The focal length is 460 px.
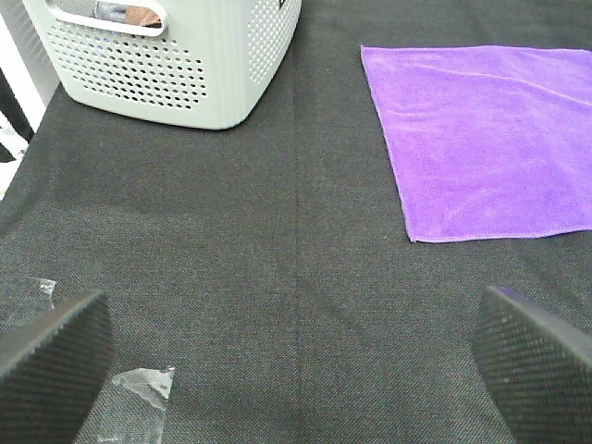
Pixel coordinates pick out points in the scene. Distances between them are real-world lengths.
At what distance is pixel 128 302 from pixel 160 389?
0.276ft

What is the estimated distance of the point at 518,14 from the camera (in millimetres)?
721

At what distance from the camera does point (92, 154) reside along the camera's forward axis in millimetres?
510

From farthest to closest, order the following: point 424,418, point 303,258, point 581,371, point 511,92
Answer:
point 511,92
point 303,258
point 424,418
point 581,371

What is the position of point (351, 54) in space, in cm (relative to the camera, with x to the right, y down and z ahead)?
(8.0, -20.8, 64.5)

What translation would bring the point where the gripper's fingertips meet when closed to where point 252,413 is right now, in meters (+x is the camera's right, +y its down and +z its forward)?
(-0.031, 0.125, 0.221)

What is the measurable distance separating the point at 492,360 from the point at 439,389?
272 mm

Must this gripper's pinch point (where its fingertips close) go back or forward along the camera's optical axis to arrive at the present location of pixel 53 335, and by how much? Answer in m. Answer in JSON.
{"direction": "back", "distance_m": 0.028}

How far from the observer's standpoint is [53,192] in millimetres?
473

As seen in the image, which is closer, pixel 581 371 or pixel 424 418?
pixel 581 371

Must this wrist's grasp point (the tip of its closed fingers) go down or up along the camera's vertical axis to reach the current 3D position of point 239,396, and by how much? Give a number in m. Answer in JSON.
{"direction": "down", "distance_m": 0.116}

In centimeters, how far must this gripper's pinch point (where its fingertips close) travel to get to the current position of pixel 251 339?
27.2

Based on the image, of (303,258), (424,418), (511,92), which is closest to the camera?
(424,418)

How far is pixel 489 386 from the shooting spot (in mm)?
115

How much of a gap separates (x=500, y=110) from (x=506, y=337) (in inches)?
20.61

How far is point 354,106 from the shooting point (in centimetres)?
57.2

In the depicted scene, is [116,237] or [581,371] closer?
[581,371]

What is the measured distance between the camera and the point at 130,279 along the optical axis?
41.1cm

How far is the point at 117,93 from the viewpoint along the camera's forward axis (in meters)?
0.51

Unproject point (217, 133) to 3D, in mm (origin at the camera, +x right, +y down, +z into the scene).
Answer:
(-90, -80, 535)

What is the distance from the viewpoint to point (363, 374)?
36.2 cm

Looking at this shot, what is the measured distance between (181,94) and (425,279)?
314mm

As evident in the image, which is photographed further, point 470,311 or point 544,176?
point 544,176

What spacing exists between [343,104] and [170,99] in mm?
210

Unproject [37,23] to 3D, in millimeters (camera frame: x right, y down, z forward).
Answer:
(-257, -179, 461)

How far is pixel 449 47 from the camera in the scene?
0.66m

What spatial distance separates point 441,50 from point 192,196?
1.370 feet
